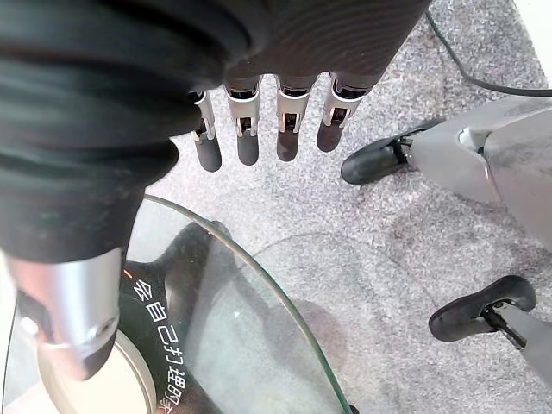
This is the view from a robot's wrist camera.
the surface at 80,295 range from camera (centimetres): 5
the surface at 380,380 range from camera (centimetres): 68
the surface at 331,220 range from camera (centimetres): 62
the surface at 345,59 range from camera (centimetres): 8
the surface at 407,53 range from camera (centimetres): 51
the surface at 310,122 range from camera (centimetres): 59
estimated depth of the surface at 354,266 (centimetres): 63
